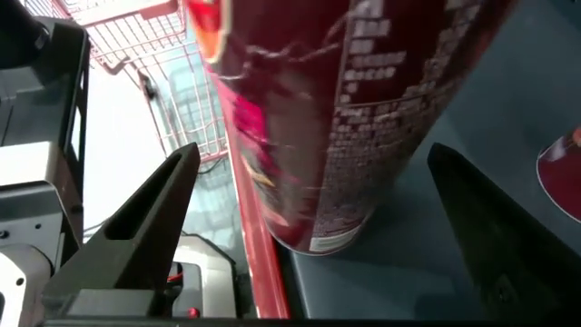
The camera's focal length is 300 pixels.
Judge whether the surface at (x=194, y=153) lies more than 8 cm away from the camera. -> yes
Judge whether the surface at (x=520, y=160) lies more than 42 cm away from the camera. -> no
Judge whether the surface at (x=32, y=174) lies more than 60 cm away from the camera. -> no
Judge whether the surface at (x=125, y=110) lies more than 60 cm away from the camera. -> yes
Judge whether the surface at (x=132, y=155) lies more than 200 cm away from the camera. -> no
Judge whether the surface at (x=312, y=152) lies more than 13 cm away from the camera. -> no
